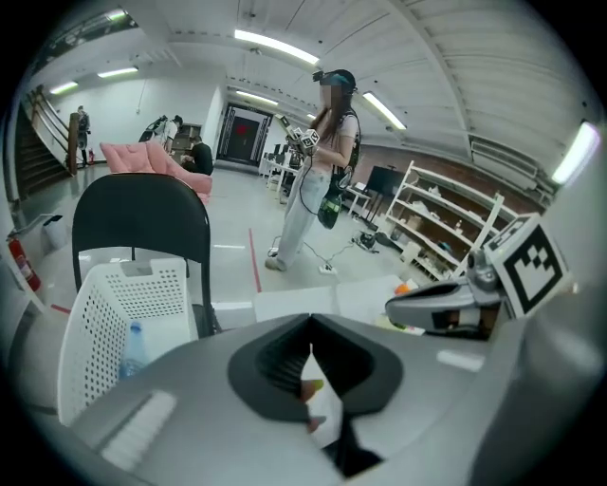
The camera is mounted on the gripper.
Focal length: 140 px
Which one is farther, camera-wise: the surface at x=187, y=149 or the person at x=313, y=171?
surface at x=187, y=149
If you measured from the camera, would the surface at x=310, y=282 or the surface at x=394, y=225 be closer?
surface at x=310, y=282
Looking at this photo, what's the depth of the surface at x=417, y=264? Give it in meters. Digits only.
2.63
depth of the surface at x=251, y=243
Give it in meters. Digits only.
1.46
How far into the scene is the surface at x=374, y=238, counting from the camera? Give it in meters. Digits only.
2.52
